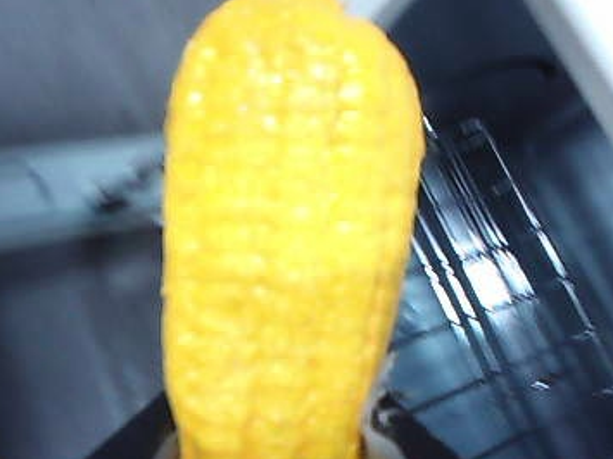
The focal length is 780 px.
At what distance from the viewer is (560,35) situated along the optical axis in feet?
0.62

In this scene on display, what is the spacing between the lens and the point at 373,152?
102mm

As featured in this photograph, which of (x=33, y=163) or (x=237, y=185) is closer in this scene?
(x=237, y=185)

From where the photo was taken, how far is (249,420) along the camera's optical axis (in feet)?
0.34

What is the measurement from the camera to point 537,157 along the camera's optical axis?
0.43m

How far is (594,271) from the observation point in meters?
0.42

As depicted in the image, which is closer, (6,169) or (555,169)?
(6,169)

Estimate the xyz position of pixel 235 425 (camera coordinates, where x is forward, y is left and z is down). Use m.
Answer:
(0.105, 0.010, 0.027)

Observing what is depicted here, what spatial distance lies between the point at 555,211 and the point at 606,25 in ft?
0.83

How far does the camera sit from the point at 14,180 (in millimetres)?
265

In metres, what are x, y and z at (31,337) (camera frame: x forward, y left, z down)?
(0.281, 0.101, 0.040)

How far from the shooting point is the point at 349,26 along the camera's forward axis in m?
0.10

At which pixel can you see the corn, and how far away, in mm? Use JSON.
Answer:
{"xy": [287, 230], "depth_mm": 100}

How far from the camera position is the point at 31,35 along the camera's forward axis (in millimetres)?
346

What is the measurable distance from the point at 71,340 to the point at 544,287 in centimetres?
24.4

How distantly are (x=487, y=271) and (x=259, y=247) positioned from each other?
1.034ft

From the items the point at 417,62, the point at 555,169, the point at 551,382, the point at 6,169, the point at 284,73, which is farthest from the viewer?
the point at 555,169
